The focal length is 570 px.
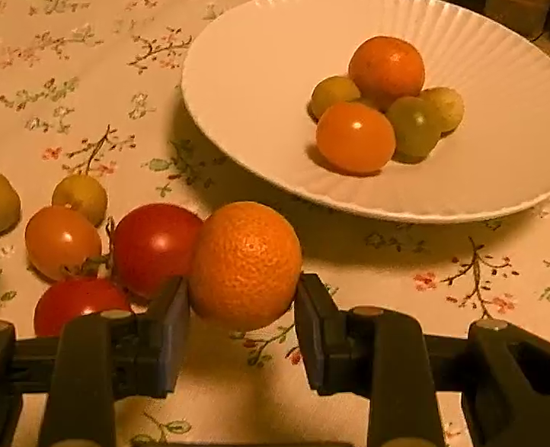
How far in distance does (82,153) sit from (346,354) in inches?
8.85

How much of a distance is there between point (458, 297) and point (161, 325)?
6.00 inches

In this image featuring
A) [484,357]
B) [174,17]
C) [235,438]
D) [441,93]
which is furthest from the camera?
[174,17]

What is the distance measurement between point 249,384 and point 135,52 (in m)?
0.246

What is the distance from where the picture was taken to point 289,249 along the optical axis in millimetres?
147

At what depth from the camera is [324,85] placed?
0.291m

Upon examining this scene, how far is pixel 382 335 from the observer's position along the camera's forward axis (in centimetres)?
9.6

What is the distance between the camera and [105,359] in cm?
8.3

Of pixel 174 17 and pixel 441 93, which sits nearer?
pixel 441 93

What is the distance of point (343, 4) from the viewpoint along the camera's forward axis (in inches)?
13.35

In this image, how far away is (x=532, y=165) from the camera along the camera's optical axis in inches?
9.69

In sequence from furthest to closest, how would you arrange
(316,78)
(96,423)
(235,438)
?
(316,78) → (235,438) → (96,423)

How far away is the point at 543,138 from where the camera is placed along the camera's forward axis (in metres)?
0.262

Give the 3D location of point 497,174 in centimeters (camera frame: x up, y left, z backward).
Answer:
(2.1, -10.5, -25.3)

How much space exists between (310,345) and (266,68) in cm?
22.1

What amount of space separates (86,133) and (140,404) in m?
0.167

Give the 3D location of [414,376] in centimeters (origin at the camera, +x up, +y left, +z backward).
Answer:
(-2.3, -2.0, -8.0)

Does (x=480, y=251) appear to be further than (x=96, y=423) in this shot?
Yes

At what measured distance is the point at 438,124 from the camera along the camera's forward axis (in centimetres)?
27.5

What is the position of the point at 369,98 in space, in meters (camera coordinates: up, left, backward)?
(0.066, -0.051, -0.295)

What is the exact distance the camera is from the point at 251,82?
0.966 ft

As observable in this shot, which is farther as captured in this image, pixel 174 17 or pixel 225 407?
pixel 174 17

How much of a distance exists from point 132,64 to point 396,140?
180mm
